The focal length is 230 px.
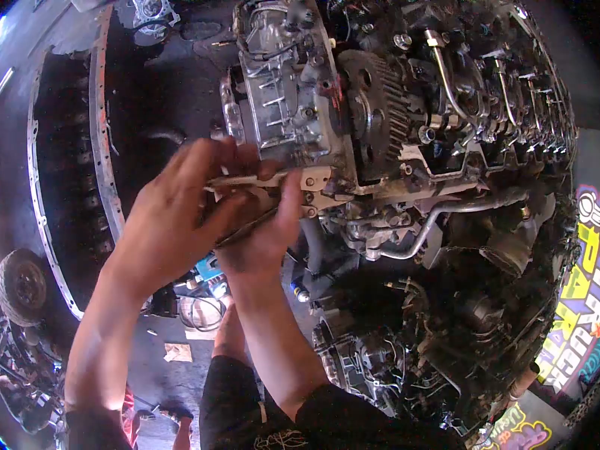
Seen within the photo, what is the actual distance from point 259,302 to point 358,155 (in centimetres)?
20.2

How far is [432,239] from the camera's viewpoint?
63.0 centimetres

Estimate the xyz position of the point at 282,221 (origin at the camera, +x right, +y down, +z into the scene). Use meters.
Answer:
(-0.017, -0.004, 0.221)

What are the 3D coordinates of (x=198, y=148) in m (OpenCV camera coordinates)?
(-0.081, -0.063, 0.166)

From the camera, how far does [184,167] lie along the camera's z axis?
0.528 feet

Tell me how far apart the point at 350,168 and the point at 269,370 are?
283mm

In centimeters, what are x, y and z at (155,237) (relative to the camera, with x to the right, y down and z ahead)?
(-10.8, 0.9, 14.8)

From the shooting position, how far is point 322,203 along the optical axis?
25.1 cm

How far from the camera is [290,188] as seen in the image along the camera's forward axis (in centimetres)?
21.5

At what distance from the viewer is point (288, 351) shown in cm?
25.8

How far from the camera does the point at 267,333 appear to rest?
10.08 inches

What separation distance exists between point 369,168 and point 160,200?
0.729 ft

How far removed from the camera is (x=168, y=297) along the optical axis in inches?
21.28

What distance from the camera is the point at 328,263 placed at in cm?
122.2

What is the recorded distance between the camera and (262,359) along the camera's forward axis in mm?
270
